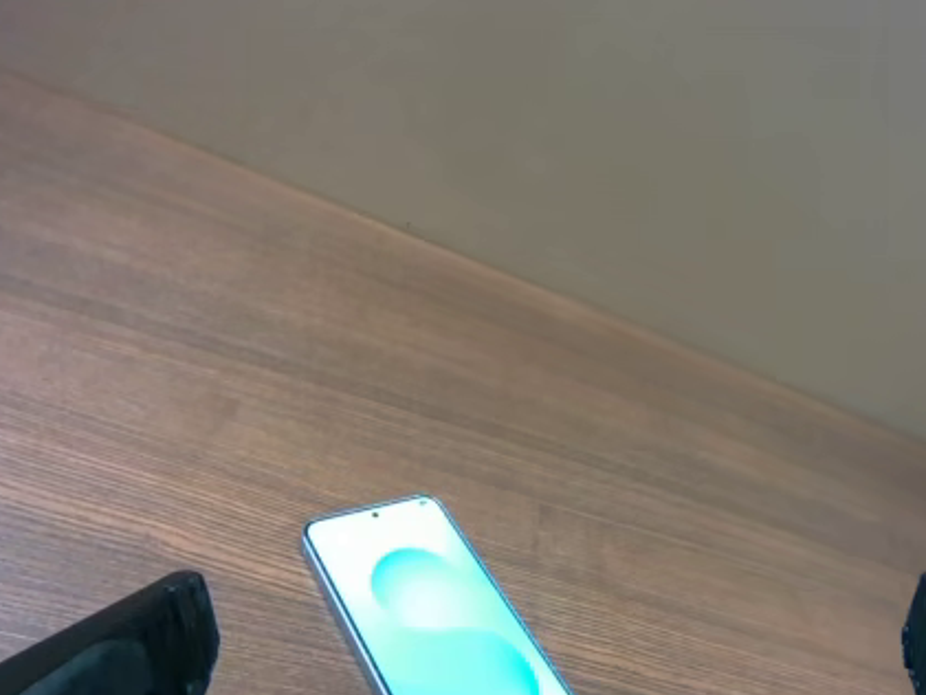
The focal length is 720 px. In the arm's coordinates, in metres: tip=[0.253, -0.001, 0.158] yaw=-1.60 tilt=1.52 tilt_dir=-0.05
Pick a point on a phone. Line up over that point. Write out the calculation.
Phone: pixel (465, 680)
Spot straight below the gripper: below the picture
Gap right in the picture ≈ 0.036 m
Gap up in the picture ≈ 0.110 m
Picture right, in the arm's axes = (cos(yaw), sin(yaw)) = (cos(-1.60), sin(-1.60)) = (-0.029, -1.000)
Picture up, in the arm's axes = (-sin(yaw), cos(yaw)) = (1.000, -0.029)
Move = gap right × picture right + gap up × picture up = 0.036 × (-0.029, -1.000) + 0.110 × (1.000, -0.029) = (0.109, -0.039) m
New position = tip + move = (0.253, -0.001) + (0.109, -0.039) = (0.362, -0.040) m
Length of the move = √(0.109² + (-0.039)²) = 0.116 m
Already lined up (within 0.02 m)? 0.116 ≥ 0.02, so no
